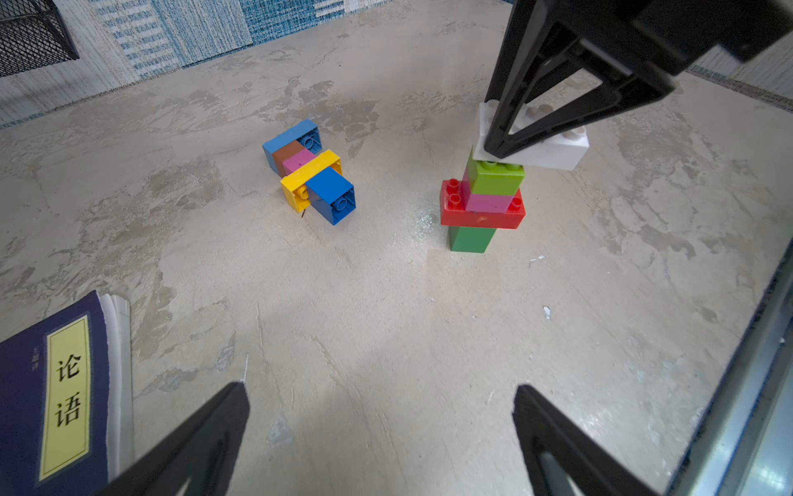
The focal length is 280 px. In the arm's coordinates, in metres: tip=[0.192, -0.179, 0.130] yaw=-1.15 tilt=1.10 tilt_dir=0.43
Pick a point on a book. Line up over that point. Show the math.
Book: at (67, 360)
Spot straight below the gripper: (385, 426)
Offset right in the picture ≈ -0.225 m
Offset up in the picture ≈ 0.035 m
Picture right, in the arm's axes = (cos(yaw), sin(yaw)) = (cos(-1.15), sin(-1.15)) = (0.408, -0.913)
Picture up, in the arm's axes = (-sin(yaw), cos(yaw)) = (0.913, 0.408)
Move = offset right * picture right + offset up * picture up = -0.225 * (0.408, -0.913) + 0.035 * (0.913, 0.408) = (-0.060, 0.220) m
Goal = tip + move = (0.192, -0.179) + (-0.060, 0.220) = (0.132, 0.041) m
Distance to move = sqrt((-0.060)^2 + 0.220^2) = 0.228 m
Lined up already (within 0.02 m)? 0.228 >= 0.02, so no
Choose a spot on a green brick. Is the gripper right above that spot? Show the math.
Green brick: at (469, 240)
Spot straight below the gripper: (385, 426)
Offset right in the picture ≈ 0.075 m
Offset up in the picture ≈ 0.129 m
Picture right, in the arm's axes = (cos(yaw), sin(yaw)) = (cos(-1.15), sin(-1.15)) = (0.408, -0.913)
Picture up, in the arm's axes = (-sin(yaw), cos(yaw)) = (0.913, 0.408)
Move = offset right * picture right + offset up * picture up = 0.075 * (0.408, -0.913) + 0.129 * (0.913, 0.408) = (0.148, -0.016) m
Goal = tip + move = (0.192, -0.179) + (0.148, -0.016) = (0.340, -0.195) m
Distance to move = sqrt(0.148^2 + (-0.016)^2) = 0.149 m
Lined up (within 0.02 m)? 0.149 >= 0.02, so no
